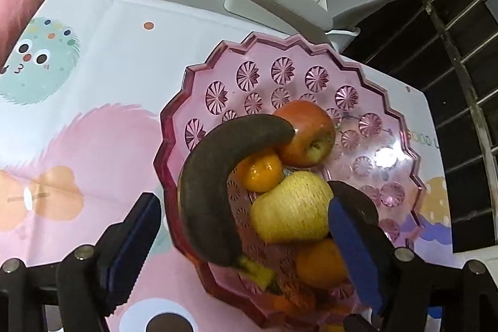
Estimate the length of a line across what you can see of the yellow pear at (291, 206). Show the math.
Physical span ≈ 5.0 cm
Edge pixels: (289, 175), (294, 240)
Apparent span = √((294 - 289)² + (240 - 175)²) = 65 px
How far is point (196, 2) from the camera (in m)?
0.621
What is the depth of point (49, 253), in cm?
17.3
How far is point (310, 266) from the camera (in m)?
0.193
